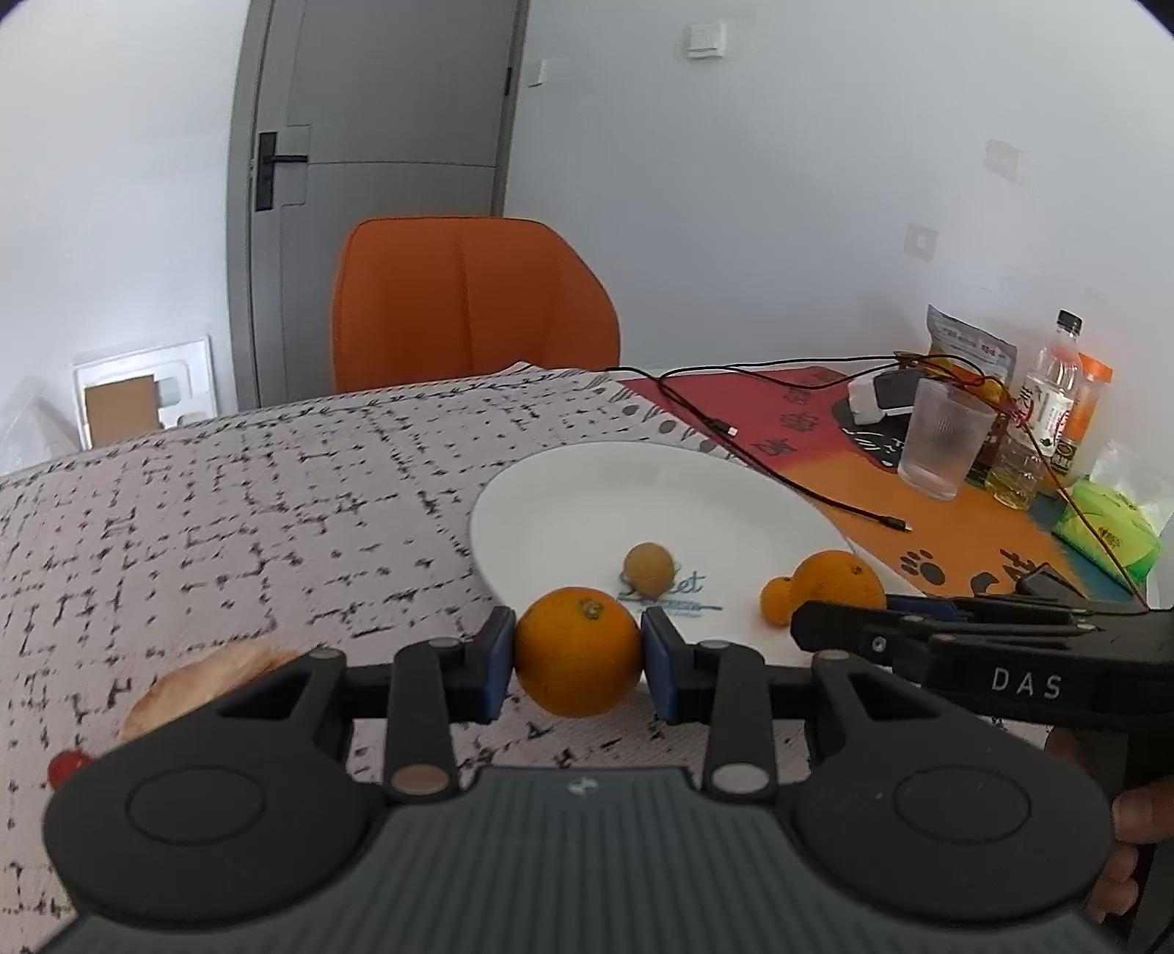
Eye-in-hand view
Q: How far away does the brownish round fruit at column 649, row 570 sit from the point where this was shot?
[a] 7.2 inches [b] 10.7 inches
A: b
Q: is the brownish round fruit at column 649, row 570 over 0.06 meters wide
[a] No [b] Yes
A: a
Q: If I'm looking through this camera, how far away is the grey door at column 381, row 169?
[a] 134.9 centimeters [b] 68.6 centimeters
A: a
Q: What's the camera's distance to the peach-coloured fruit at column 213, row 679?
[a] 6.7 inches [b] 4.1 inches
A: a
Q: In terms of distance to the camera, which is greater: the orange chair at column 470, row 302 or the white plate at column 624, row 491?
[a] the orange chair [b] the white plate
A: a
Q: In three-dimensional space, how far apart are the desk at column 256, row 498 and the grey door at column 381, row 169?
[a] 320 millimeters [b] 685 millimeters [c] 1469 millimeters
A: c
